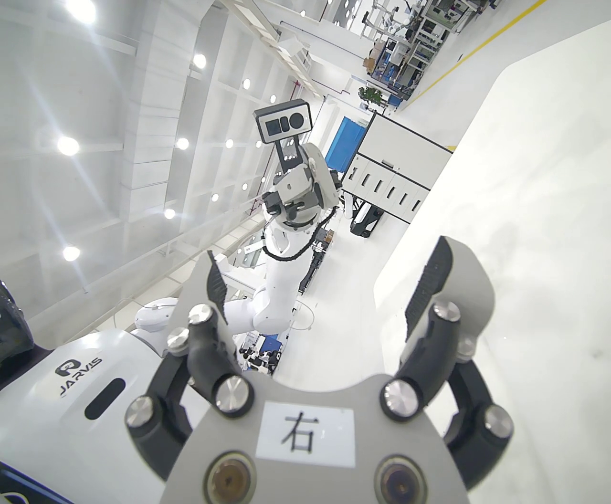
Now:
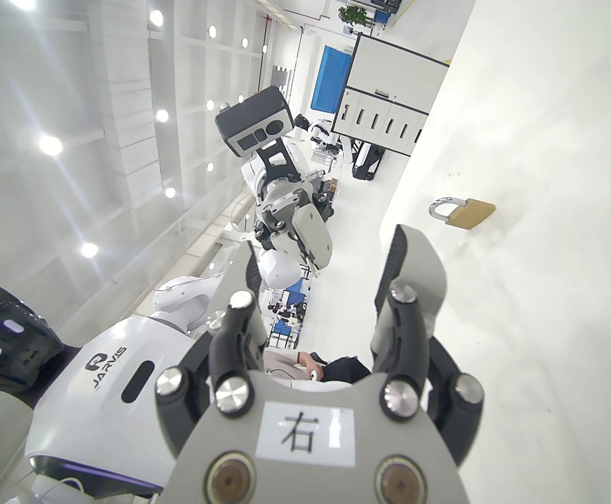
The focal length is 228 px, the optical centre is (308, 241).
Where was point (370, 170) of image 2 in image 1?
[367, 228]
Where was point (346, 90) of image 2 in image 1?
[357, 156]
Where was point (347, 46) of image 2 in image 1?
[362, 119]
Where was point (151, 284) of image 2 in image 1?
[122, 302]
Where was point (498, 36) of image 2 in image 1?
[498, 137]
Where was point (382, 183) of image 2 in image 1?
[377, 243]
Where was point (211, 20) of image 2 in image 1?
[247, 74]
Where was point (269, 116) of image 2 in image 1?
moved
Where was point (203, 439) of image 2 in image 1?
on the gripper
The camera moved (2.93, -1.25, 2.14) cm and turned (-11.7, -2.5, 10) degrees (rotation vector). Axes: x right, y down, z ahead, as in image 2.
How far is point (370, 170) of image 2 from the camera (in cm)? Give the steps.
In image 1: (367, 228)
Lens distortion: small
With the camera's turn undone = (367, 228) rotated by (11.7, 2.5, -10) degrees = (373, 168)
Shift in x = 373 - 370 = 3 px, too small to triangulate
Depth ~ 351.5 cm
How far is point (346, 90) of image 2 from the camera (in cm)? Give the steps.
In image 1: (357, 156)
Lens distortion: small
With the camera's turn undone = (357, 156) rotated by (11.7, 2.5, -10) degrees = (352, 87)
Shift in x = 352 - 346 = 6 px, too small to triangulate
Depth ~ 175.4 cm
